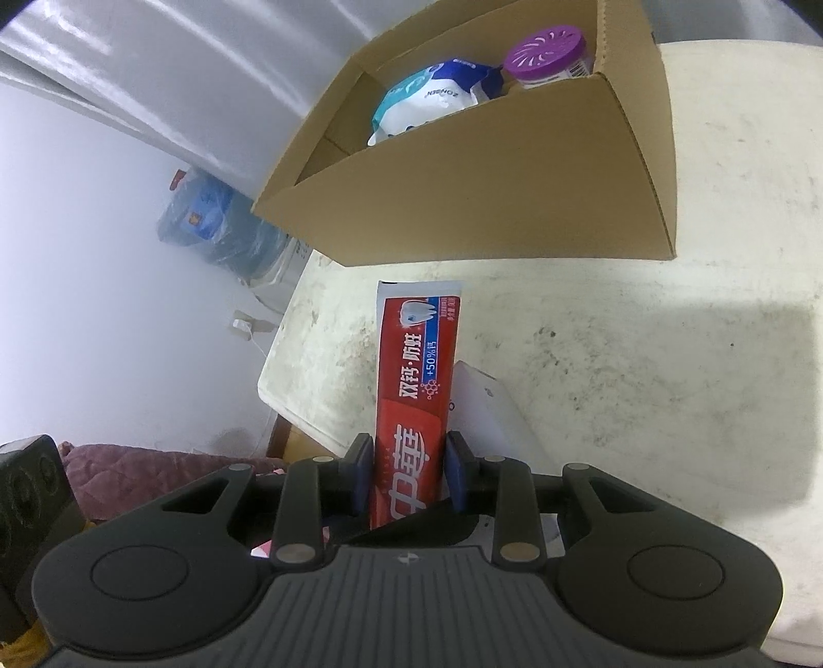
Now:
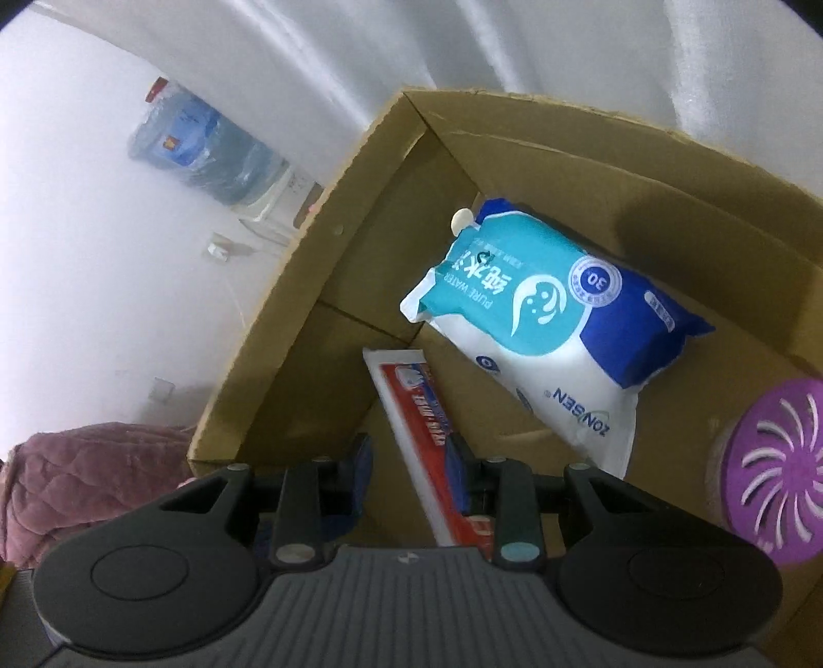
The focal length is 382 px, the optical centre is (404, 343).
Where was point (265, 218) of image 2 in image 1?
[279, 280]
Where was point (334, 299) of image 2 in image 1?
[333, 138]
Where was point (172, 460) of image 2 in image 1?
[214, 466]
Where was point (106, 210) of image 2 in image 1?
[141, 285]
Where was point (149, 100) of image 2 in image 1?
[173, 188]
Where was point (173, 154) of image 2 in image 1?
[197, 229]
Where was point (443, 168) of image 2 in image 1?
[376, 89]
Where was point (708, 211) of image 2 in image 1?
[464, 27]
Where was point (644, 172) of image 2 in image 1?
[438, 32]
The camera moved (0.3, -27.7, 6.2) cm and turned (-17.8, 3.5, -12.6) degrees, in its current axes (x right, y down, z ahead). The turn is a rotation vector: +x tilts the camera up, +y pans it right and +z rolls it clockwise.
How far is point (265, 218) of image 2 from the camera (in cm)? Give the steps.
Match in image 1: (279, 280)
Lens distortion: too large to triangulate
Depth ≈ 89.8 cm
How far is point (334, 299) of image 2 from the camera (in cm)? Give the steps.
Match in image 1: (333, 138)
Lens distortion: too large to triangulate
Depth ≈ 18.3 cm
